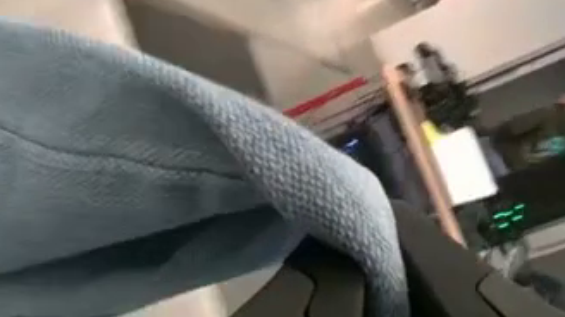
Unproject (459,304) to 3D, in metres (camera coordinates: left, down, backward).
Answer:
(-0.020, 0.017, -0.063)

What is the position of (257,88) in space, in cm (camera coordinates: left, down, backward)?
(13.2, -37.9, -300.5)

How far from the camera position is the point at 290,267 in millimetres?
74

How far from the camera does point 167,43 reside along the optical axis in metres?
2.411

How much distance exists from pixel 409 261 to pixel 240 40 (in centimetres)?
306.5

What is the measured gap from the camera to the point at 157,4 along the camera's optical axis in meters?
2.452

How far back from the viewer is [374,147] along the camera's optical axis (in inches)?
117.08

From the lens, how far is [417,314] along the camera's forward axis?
0.070m

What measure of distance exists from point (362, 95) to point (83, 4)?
264.9 cm

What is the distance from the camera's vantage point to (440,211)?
258.7 cm

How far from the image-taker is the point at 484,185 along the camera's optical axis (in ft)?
9.071

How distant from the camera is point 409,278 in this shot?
0.243ft

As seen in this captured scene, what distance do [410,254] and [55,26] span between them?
17.19 inches

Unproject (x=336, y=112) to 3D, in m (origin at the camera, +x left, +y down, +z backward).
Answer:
(-0.302, -0.254, -3.057)

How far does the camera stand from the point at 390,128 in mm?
2942
